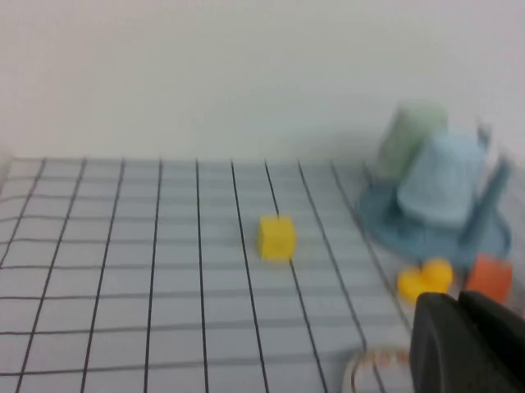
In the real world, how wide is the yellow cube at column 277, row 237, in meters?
Maybe 0.041 meters.
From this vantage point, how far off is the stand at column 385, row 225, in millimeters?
The stand at column 385, row 225 sits about 633 millimeters away.
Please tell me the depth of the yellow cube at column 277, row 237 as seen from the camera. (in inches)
20.8 inches or so.
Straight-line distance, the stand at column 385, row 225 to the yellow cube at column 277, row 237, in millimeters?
~175 millimeters
